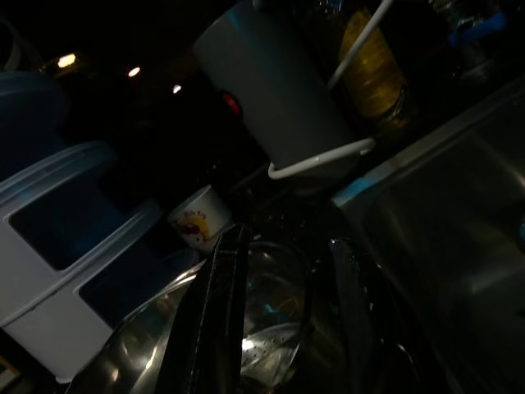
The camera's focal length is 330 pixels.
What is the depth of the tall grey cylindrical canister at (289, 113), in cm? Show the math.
Real size ≈ 24.2 cm
Edges: (220, 17), (337, 180)
Size in the image = √((337 − 220)² + (180 − 17)²) = 201 px
Depth = focal length × real size ÷ size in the image = 330 × 24.2 ÷ 201 = 39.7 cm
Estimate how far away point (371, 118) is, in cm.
49.6
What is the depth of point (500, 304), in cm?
38.0
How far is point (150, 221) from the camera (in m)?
0.434
